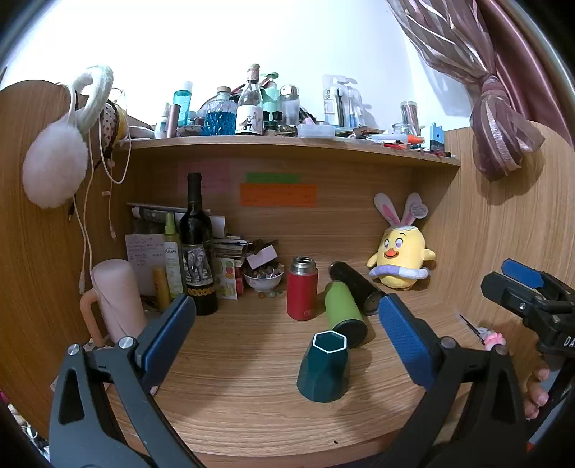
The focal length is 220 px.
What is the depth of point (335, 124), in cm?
51.5
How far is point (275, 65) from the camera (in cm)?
51.0
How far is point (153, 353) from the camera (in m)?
0.06
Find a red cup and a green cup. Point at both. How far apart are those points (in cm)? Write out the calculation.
Red cup: pixel (302, 273), depth: about 41.1 cm
Green cup: pixel (344, 315), depth: about 34.6 cm
Offset across the image: about 9.3 cm
Depth offset = 41.1 - 34.6 = 6.5 cm
Total distance = sqrt(offset across the image^2 + depth offset^2) = sqrt(9.3^2 + 6.5^2) = 11.3 cm
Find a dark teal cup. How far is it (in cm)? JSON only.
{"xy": [324, 369], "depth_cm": 22.3}
